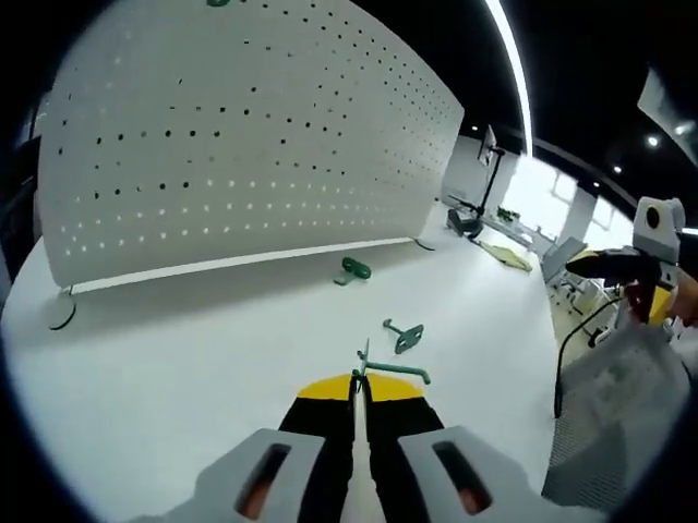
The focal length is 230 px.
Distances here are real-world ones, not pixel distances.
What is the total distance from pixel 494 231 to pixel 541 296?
1.148 metres

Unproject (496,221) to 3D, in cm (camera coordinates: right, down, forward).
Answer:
(205.1, -65.2, 284.0)

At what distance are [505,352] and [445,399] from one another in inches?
5.93

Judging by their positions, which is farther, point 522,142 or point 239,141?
point 522,142

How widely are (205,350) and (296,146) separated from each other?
230 millimetres

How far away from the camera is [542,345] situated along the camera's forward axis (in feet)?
0.950

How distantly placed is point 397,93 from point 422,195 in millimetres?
252

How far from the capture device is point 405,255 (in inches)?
17.85

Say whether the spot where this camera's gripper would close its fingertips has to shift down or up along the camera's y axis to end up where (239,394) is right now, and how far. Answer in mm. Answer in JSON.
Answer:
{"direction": "down", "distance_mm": 39}

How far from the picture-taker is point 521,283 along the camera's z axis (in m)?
0.565

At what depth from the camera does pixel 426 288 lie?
1.169 ft

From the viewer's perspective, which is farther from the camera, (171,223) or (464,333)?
(464,333)

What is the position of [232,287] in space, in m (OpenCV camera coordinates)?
(-0.132, 0.022, 0.224)

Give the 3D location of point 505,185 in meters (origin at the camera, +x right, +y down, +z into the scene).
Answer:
(3.754, -2.021, 4.602)

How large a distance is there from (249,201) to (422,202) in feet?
1.298

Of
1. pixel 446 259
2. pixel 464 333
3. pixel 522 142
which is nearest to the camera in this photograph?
pixel 464 333

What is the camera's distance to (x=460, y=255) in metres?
0.592

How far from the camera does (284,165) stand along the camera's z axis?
0.239 meters

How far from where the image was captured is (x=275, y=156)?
0.226m

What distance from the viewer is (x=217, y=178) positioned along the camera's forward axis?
19.3cm

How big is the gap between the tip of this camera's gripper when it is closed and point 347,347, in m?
0.083

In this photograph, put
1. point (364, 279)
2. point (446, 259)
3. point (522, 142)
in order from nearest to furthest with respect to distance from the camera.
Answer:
point (364, 279)
point (446, 259)
point (522, 142)

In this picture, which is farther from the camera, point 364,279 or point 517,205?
point 517,205

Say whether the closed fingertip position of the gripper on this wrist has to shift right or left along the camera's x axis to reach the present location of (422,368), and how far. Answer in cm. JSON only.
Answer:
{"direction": "right", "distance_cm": 6.8}

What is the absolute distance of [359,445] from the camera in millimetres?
122

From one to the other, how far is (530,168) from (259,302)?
6.289 metres

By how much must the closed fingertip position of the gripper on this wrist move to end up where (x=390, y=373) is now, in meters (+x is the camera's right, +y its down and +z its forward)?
(0.034, 0.044, 0.063)
